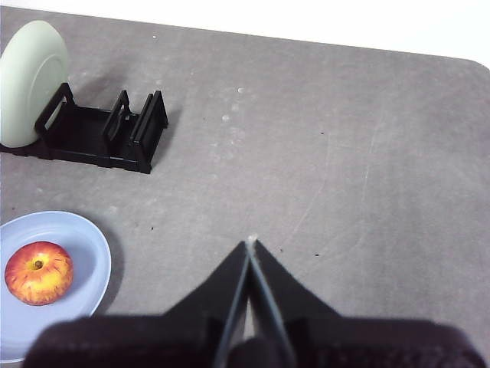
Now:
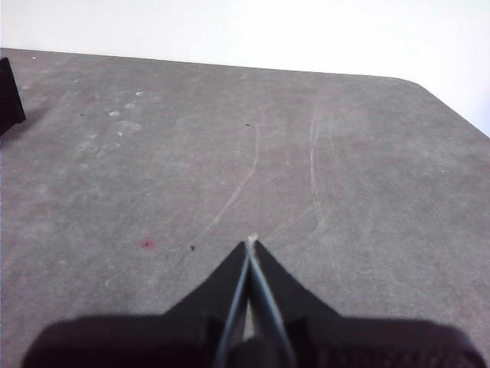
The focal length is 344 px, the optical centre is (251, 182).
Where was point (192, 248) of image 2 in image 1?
[281, 251]
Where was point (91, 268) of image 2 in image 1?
hidden
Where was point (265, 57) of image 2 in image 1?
[347, 36]
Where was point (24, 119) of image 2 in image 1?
[168, 124]
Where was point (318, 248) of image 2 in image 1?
[355, 258]
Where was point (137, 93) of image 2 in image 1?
[239, 90]
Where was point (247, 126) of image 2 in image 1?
[322, 134]
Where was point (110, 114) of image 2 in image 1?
[223, 119]
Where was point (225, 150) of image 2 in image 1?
[304, 163]
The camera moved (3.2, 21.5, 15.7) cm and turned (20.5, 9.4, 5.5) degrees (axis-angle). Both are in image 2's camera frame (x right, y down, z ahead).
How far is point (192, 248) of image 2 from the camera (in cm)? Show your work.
In image 1: (281, 251)
Lens distortion: small
Without the rotation = (281, 251) rotated by (-20.5, -9.4, -5.5) degrees = (238, 394)
Disparity in y = 394 - 248 = 146 px
Pixels from centre = 394 - 182 = 212 px
Depth = (focal length * move down - pixels from centre * move ahead) / disparity = (344 * 21.5 - 212 * 15.7) / 146 = (7396 - 3328.4) / 146 = 4067.6 / 146 = 27.9 cm
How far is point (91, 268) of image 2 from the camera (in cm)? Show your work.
In image 1: hidden, so can't triangulate
Depth: about 25.7 cm
